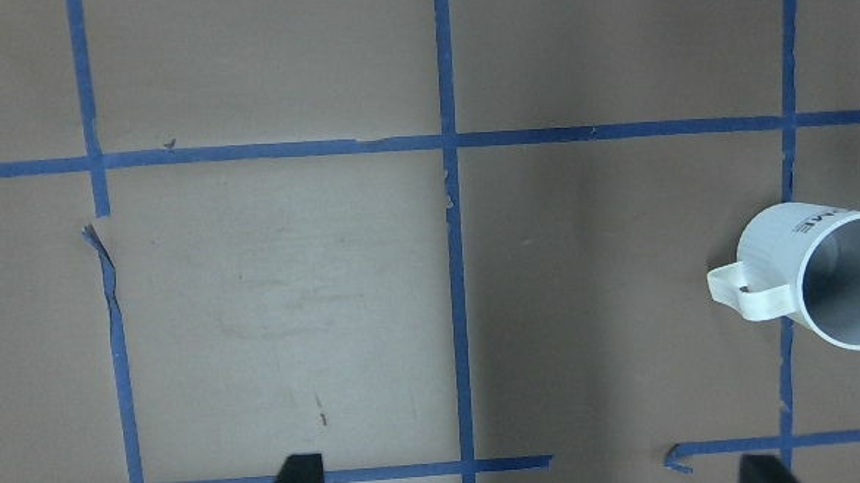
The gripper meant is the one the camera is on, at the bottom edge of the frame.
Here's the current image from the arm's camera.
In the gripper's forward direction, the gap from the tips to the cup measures 308 mm.
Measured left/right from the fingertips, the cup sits 242 mm to the right.
